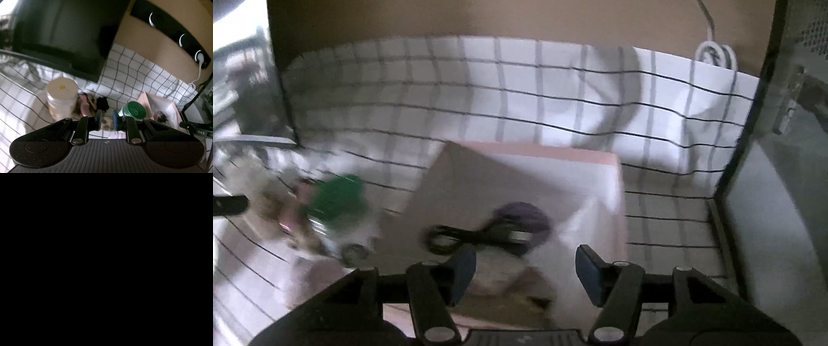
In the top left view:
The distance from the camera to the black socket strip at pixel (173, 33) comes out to 286 mm.
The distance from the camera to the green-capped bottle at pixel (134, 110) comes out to 262 mm.
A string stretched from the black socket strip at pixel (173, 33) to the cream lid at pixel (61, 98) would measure 438 mm.
